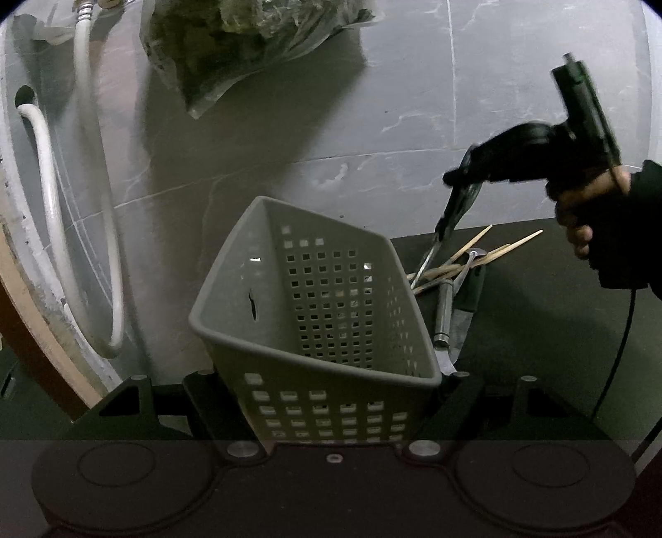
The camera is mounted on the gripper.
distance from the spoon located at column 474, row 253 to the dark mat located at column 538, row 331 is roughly 158 mm
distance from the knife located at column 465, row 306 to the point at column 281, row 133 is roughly 313 mm
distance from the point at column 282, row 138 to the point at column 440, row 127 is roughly 230 mm
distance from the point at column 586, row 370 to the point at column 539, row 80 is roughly 477 mm
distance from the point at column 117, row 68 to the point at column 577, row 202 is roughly 526 mm
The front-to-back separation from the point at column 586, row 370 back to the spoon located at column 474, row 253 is 180 mm.
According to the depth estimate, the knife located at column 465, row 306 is 329 mm from the camera.
